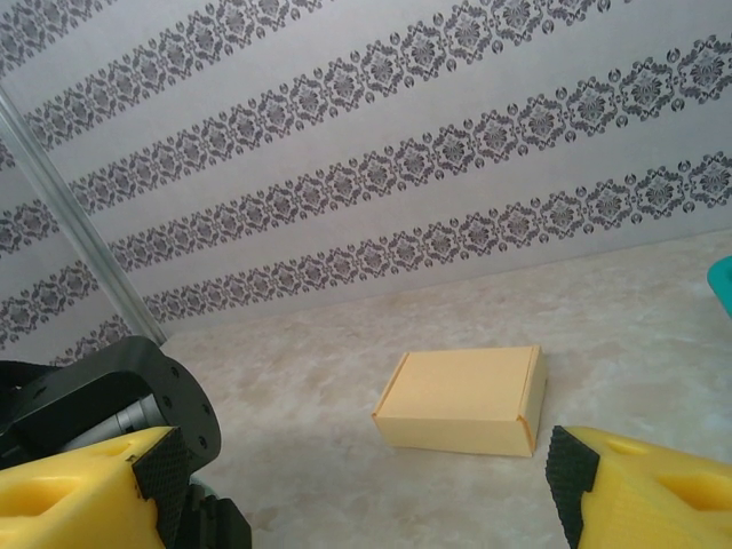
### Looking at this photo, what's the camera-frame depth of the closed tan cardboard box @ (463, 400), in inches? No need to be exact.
Roughly 16 inches.

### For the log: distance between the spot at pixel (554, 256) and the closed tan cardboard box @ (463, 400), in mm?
Estimated: 336 millimeters.

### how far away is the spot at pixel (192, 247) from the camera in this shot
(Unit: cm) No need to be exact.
The depth is 86 centimeters.

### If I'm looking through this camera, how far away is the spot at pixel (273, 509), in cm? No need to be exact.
Estimated at 45 centimeters.

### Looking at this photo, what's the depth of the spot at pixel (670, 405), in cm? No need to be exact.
Roughly 38 centimeters from the viewpoint.

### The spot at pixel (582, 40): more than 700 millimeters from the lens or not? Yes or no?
no

